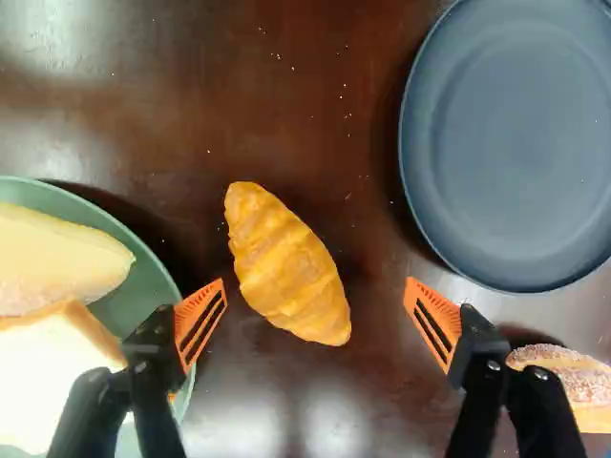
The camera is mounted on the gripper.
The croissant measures 6.4 centimeters across.
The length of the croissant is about 12.0 centimeters.
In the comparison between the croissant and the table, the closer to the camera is the croissant.
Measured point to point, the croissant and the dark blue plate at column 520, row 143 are 21.8 centimeters apart.
